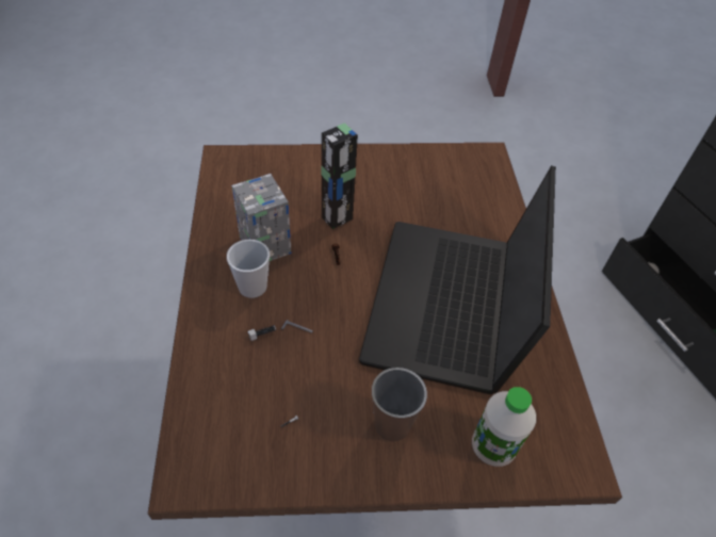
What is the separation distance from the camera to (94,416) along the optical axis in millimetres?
1556

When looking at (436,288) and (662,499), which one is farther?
(662,499)

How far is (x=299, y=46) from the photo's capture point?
2707 millimetres

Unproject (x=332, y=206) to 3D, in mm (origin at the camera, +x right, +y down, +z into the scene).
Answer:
(-44, -110, 1073)

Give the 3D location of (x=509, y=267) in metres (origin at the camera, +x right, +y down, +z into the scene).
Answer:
(0.253, -0.001, 1.024)

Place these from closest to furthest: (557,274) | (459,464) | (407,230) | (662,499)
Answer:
1. (459,464)
2. (407,230)
3. (662,499)
4. (557,274)

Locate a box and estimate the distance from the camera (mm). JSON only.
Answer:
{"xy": [263, 214], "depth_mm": 973}

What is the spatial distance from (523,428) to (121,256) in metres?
1.493

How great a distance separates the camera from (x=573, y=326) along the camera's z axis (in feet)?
5.941

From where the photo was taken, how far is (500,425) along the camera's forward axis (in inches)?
30.61

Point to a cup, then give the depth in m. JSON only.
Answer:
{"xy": [396, 400], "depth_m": 0.877}

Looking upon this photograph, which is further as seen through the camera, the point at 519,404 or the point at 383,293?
the point at 383,293

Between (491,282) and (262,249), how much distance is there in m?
0.390

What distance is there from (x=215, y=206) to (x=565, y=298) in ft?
3.862

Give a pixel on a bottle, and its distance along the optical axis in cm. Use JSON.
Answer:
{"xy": [504, 426], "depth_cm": 77.5}

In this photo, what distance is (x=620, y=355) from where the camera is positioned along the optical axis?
1755 mm

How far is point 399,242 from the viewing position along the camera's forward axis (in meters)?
1.092

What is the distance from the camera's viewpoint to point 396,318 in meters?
0.987

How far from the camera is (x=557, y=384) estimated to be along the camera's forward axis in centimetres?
93.9

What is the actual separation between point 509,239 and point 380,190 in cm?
26.7
